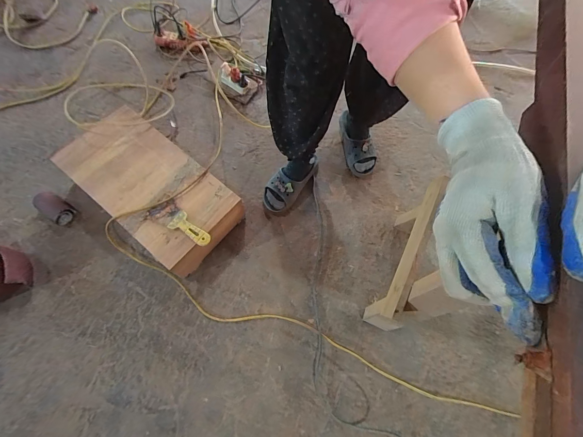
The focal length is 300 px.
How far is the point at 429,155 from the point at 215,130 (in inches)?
31.73

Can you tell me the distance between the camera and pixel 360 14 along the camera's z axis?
29.2 centimetres

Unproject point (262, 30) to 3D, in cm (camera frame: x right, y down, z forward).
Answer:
(-13.1, -83.6, 131.7)

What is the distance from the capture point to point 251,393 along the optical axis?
80.3 cm

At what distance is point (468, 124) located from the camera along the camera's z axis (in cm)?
24.4

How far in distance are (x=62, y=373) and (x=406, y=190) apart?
3.867 ft

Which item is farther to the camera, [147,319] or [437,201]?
[147,319]

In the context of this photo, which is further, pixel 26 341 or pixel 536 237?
pixel 26 341

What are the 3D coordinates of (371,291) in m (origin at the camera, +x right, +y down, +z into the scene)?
(0.247, 0.226, 0.918)

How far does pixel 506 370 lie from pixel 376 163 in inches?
29.39

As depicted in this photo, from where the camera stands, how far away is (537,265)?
18.9 cm

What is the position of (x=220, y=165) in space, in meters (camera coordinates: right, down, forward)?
(-0.249, -0.188, 1.046)

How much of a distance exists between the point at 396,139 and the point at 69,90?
1.250 m

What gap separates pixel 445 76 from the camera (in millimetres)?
256

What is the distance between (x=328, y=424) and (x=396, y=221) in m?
0.631

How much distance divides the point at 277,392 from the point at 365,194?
0.677m

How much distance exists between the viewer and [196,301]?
2.908 feet

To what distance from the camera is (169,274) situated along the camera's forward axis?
0.889 meters

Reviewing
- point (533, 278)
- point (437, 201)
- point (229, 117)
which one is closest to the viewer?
point (533, 278)

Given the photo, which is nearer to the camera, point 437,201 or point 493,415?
point 437,201

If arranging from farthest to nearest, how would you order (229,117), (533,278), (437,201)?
(229,117) > (437,201) > (533,278)

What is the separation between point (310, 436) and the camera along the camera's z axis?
0.772 m

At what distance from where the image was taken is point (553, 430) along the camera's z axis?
161 millimetres
